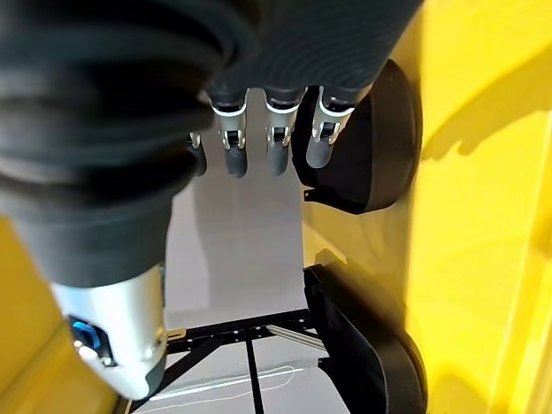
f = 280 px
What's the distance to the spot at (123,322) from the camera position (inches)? Approximately 2.5 in.
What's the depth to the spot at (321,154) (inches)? Approximately 6.6 in.
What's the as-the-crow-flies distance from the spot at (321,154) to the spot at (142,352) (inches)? Approximately 5.3 in.
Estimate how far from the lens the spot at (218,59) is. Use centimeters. Approximately 5.7 cm.
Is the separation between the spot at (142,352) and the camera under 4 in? Yes.
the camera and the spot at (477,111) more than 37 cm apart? No.
